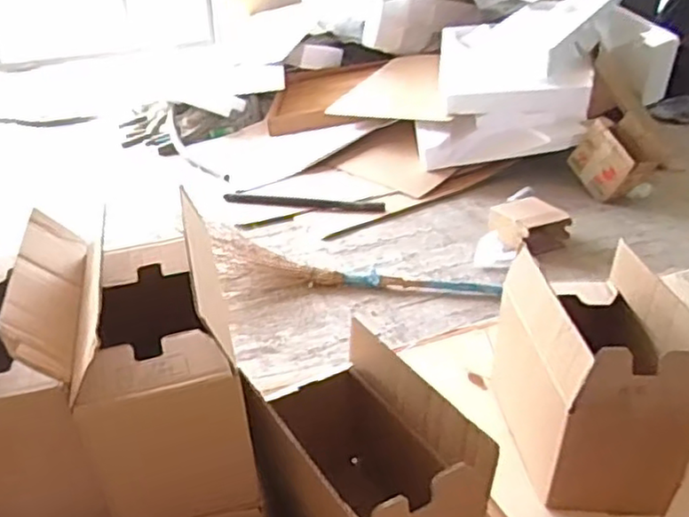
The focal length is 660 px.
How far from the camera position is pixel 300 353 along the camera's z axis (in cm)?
236.7

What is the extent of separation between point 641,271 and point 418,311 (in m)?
1.862

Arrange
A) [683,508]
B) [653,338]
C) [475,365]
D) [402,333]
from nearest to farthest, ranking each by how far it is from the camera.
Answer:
[683,508], [653,338], [475,365], [402,333]

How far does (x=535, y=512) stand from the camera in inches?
30.94

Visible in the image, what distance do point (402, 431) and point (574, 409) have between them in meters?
0.180

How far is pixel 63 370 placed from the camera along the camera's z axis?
502 mm

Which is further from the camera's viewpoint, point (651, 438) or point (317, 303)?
point (317, 303)

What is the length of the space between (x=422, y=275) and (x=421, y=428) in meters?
2.219

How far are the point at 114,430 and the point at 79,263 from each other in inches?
8.25

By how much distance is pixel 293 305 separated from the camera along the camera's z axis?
267.7cm

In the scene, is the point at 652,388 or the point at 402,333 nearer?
the point at 652,388

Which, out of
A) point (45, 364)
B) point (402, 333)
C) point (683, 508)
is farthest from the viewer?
point (402, 333)

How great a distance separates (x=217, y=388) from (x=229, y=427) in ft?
0.162

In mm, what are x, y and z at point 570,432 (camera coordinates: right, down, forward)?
(233, 184, 725)

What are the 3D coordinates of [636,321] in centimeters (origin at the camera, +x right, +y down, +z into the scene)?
(34.2, 7.8, 84.4)

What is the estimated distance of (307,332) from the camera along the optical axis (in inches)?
98.26

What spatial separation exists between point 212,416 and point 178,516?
12.8 cm

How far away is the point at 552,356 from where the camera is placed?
2.468 feet

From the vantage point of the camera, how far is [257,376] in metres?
2.293

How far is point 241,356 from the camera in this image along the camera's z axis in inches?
93.76

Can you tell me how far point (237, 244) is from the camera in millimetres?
2875

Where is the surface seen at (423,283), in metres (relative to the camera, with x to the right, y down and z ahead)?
(0.310, 0.112, 2.801)

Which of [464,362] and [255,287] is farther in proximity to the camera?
[255,287]
